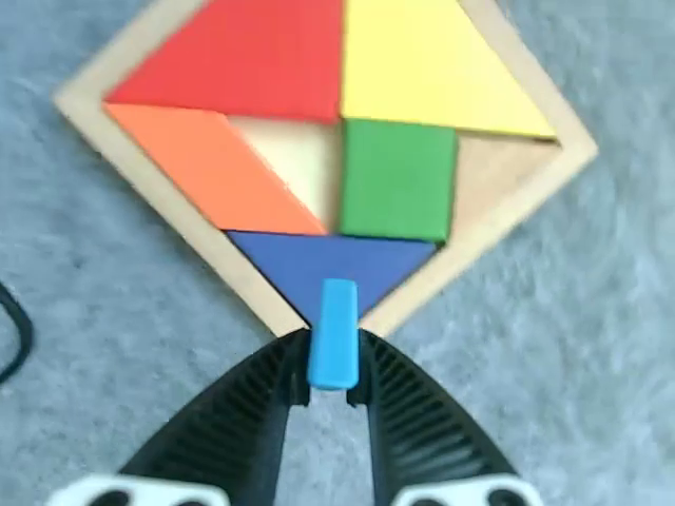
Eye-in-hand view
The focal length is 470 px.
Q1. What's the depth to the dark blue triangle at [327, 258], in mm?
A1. 153 millimetres

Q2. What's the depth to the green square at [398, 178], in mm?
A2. 149 millimetres

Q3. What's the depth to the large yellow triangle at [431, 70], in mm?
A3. 144 millimetres

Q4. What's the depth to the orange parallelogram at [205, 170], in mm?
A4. 145 millimetres

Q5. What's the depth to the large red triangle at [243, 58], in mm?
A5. 140 millimetres

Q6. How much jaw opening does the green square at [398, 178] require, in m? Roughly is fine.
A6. 0.04 metres

